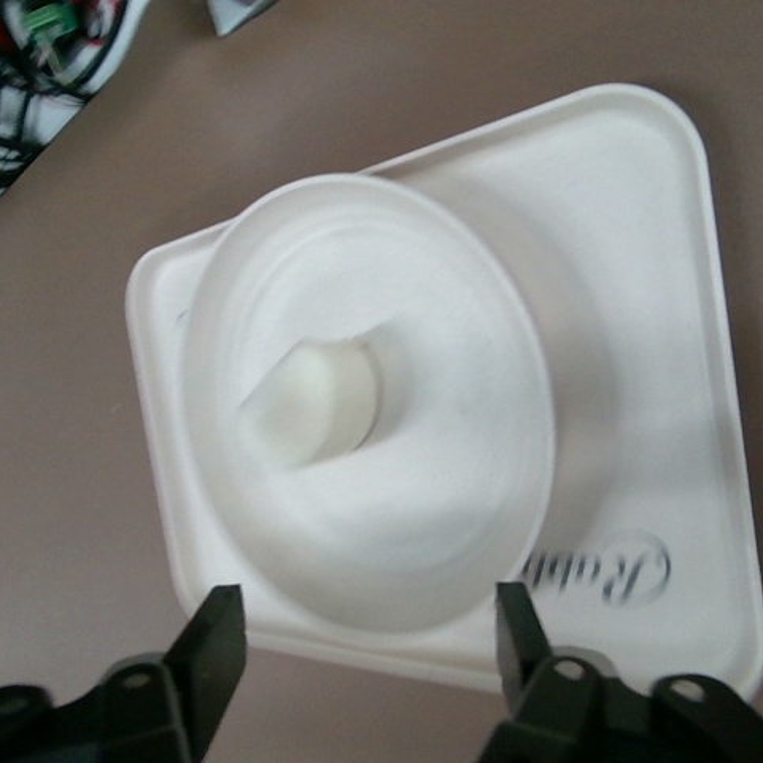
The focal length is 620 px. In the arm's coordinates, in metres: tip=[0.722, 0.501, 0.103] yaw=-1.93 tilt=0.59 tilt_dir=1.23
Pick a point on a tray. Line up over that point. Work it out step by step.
Tray: at (584, 186)
Where the gripper would land: (522, 503)
Gap right in the picture ≈ 0.023 m
Gap up in the picture ≈ 0.122 m
Picture right, in the arm's axes = (cos(yaw), sin(yaw)) = (cos(-1.93), sin(-1.93)) = (-0.352, -0.936)
Picture up, in the arm's axes = (-sin(yaw), cos(yaw)) = (0.936, -0.352)
Move = gap right × picture right + gap up × picture up = 0.023 × (-0.352, -0.936) + 0.122 × (0.936, -0.352) = (0.106, -0.064) m
Goal = tip + move = (0.722, 0.501) + (0.106, -0.064) = (0.828, 0.437) m
Length of the move = √(0.106² + (-0.064)²) = 0.124 m
Lined up already (within 0.02 m)? 0.124 ≥ 0.02, so no
